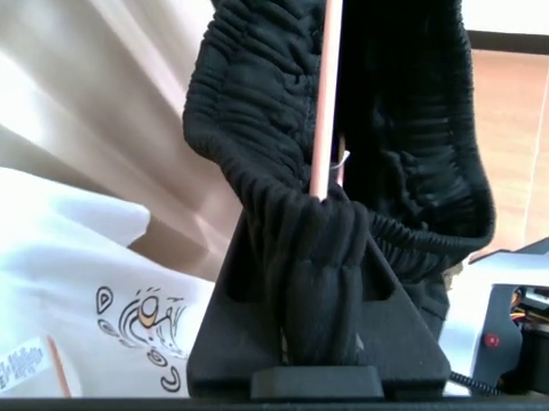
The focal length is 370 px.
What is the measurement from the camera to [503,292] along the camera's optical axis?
90.8cm

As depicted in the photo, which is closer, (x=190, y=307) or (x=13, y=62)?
(x=13, y=62)

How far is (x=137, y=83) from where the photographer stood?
1.948 feet

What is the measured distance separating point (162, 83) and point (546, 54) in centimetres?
154.0

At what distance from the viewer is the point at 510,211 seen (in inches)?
50.50

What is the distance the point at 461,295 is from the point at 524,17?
112.0 centimetres

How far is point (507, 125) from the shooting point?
140.4 cm

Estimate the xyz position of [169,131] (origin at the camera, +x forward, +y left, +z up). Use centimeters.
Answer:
(70.9, 20.1, 14.1)

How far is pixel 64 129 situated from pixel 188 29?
0.317 meters

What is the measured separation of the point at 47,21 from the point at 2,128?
0.135 m

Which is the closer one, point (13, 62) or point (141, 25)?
point (13, 62)

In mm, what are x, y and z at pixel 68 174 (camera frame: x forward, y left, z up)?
(495, 279, 43)

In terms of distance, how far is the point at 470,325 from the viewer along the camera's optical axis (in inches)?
35.27

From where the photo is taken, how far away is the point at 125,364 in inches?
15.71

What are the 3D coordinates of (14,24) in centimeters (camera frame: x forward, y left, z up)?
(38.8, 27.8, 19.4)

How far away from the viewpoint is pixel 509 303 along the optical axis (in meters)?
0.896

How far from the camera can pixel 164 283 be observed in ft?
1.796

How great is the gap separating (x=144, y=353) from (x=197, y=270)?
48.4cm

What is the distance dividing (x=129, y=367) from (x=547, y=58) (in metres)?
1.780

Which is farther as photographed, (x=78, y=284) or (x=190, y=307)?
(x=190, y=307)

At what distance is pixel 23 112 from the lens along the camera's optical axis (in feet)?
1.366
